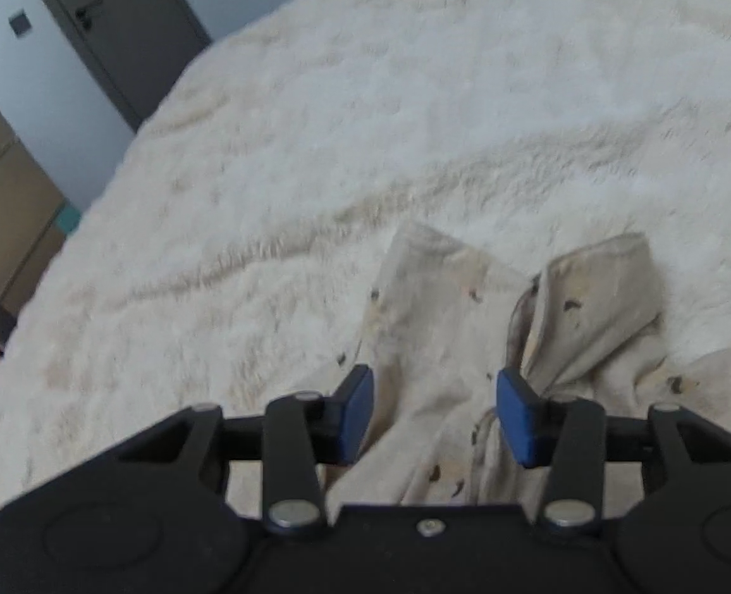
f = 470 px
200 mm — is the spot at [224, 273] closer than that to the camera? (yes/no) no
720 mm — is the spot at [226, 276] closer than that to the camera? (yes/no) yes
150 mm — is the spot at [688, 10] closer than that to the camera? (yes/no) no
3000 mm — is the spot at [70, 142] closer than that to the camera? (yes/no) yes
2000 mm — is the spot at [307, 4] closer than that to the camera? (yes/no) yes
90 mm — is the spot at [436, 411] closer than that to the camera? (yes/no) no
